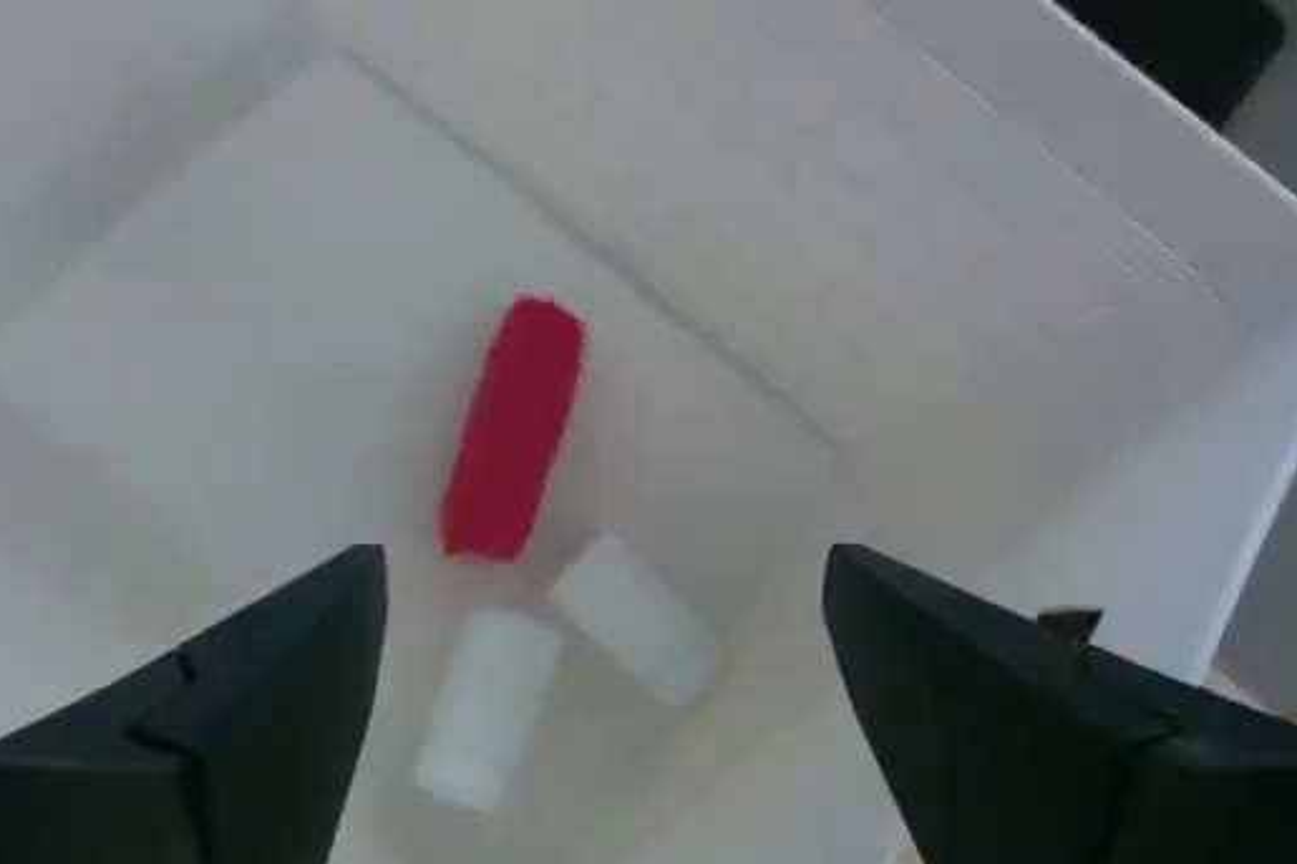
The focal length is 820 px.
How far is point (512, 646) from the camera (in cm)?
35.7
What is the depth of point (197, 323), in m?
0.357
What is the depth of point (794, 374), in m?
0.374
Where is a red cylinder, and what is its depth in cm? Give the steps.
Position in the image: (517, 459)
Opposite edges: (474, 557), (554, 303)
Apparent size = sqrt((554 - 474)^2 + (557 - 303)^2) = 266 px
True size: about 11.7 cm
Depth = focal length * true size / apparent size = 820 * 11.7 / 266 = 36.1 cm
